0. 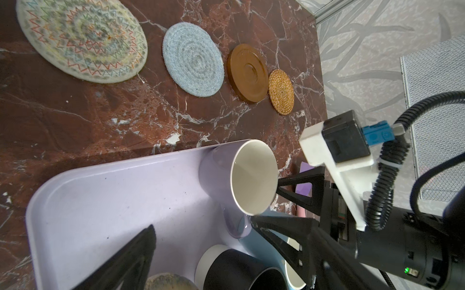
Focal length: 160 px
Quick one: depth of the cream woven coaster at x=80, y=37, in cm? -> About 17.2 cm
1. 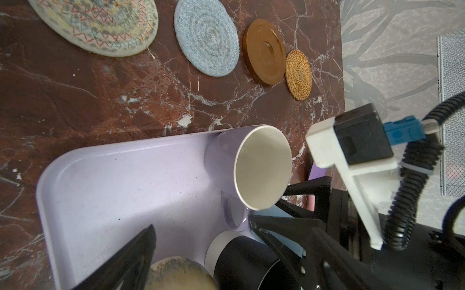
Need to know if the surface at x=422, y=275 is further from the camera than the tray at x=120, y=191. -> No
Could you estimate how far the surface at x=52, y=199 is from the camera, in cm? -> About 14.1 cm
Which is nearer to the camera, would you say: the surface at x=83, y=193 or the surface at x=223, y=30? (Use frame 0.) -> The surface at x=83, y=193
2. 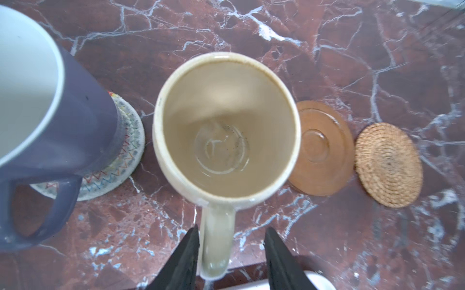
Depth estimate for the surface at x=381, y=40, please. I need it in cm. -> About 26.9 cm
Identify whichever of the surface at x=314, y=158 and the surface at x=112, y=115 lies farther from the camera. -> The surface at x=314, y=158
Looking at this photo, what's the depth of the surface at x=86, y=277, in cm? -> About 14.4 cm
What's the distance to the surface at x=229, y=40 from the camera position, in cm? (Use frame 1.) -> About 25.6 cm
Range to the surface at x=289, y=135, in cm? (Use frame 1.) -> About 36.1 cm
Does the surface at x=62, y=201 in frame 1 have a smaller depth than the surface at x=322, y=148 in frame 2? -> Yes
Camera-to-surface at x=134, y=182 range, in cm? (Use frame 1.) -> About 18.1 cm
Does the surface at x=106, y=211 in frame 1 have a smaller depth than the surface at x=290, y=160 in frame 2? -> No
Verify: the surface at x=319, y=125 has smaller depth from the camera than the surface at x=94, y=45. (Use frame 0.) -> Yes
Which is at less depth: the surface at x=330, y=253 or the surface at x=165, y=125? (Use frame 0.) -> The surface at x=330, y=253
